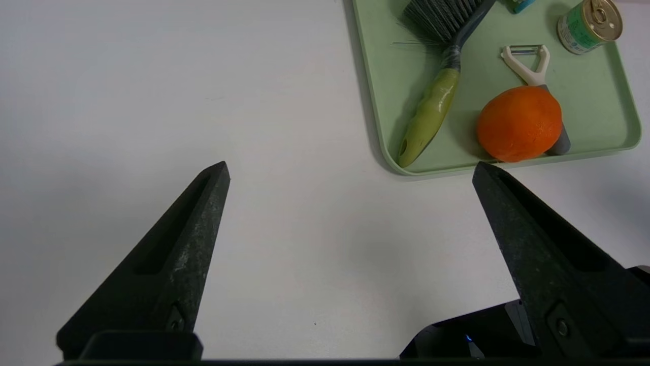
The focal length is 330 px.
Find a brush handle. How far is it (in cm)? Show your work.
Location: (425, 123)
Endpoints: (416, 112), (441, 124)
Apparent size = sqrt((441 - 416)**2 + (124 - 112)**2) = 28 px
Real size ~ 2.7 cm
Distance = focal length * real size / apparent size = 330 * 2.7 / 28 = 31.8 cm
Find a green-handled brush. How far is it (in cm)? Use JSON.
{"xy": [445, 19], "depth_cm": 34.3}
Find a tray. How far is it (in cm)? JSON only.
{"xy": [585, 78], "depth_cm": 43.1}
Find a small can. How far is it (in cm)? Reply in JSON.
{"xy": [590, 26], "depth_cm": 40.4}
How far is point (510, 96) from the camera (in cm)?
31.7
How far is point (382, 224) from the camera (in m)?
0.32
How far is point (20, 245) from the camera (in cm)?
24.0
